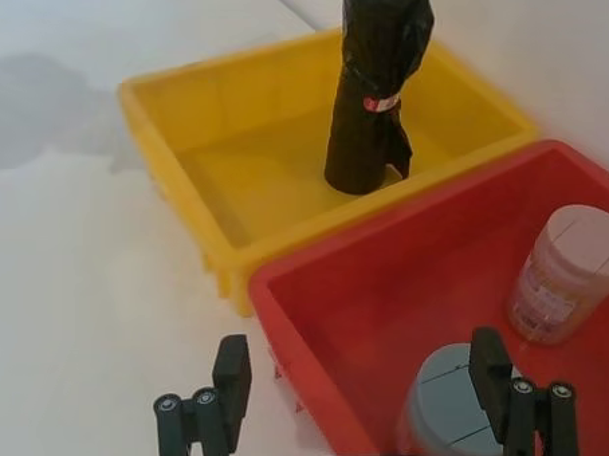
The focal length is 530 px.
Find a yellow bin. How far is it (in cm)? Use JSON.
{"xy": [231, 129], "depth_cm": 42.1}
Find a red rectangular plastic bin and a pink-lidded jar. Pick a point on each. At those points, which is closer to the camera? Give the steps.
Red rectangular plastic bin: pixel (356, 307), depth ≈ 32.9 cm
Pink-lidded jar: pixel (585, 252), depth ≈ 27.5 cm
Compare the depths: 27.5 < 32.9
Closer: pink-lidded jar
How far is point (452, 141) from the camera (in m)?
0.423
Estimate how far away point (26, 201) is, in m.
0.367
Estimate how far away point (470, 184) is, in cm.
32.1
